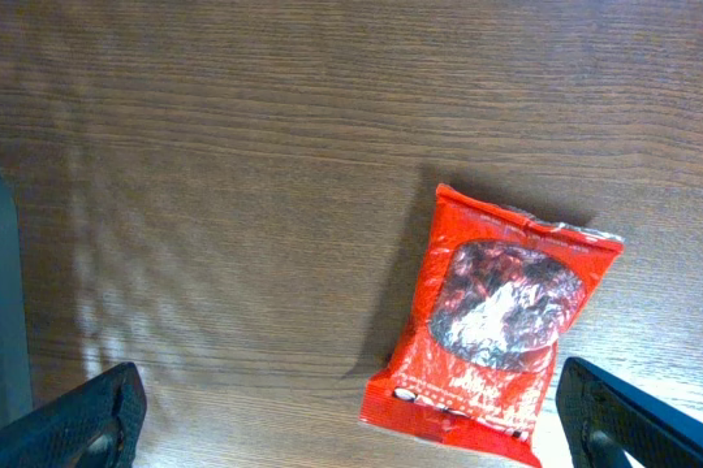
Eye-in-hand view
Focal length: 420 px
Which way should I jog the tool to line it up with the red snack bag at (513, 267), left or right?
From what I can see, right.
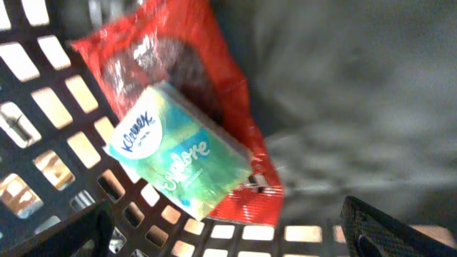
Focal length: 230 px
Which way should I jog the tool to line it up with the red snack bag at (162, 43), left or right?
From what I can see, left.
